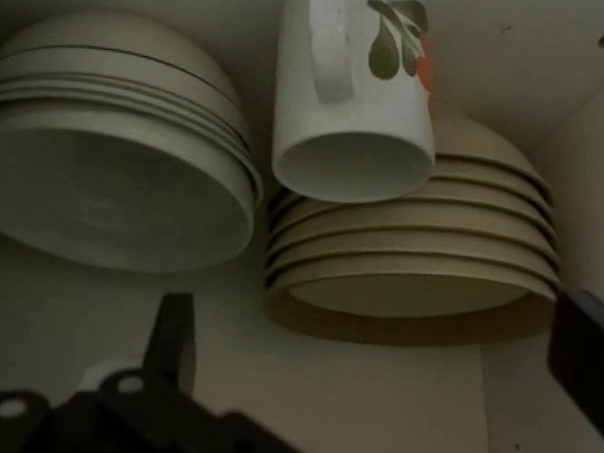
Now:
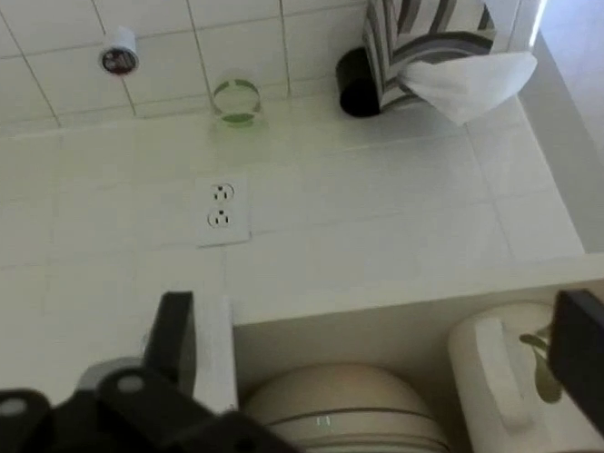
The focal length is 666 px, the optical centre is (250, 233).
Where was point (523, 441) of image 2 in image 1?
[334, 113]
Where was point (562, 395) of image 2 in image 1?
[395, 75]
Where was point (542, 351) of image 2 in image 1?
[394, 29]
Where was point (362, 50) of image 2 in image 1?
out of view
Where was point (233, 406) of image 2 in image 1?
out of view
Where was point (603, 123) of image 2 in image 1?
hidden
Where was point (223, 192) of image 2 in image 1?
out of view
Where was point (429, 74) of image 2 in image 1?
out of view
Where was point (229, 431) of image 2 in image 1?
on the gripper
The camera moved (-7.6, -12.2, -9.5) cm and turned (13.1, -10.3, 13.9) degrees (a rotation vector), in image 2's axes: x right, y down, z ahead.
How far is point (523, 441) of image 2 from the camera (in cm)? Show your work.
Match in image 1: (334, 113)
Lens distortion: small
Without the rotation = (334, 113) rotated by (-13.1, 10.3, -13.9) degrees = (443, 232)
Parallax in y = 232 - 441 = -209 px
Pixels from centre = 232 - 233 = -1 px
Depth = (focal length × move down - pixels from centre × move ahead) / parallax = (666 × (-12.2) - (-1) × (-9.5)) / (-209) = (-8125.2 - 9.5) / (-209) = -8134.7 / (-209) = 38.9 cm
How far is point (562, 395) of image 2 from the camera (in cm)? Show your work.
Match in image 1: (395, 75)
Lens distortion: small
Without the rotation = (395, 75) rotated by (-13.1, 10.3, -13.9) degrees = (493, 180)
Parallax in y = 180 - 395 = -215 px
Pixels from centre = 180 - 233 = -53 px
Depth = (focal length × move down - pixels from centre × move ahead) / parallax = (666 × (-12.2) - (-53) × (-9.5)) / (-215) = (-8125.2 - 503.5) / (-215) = -8628.7 / (-215) = 40.1 cm
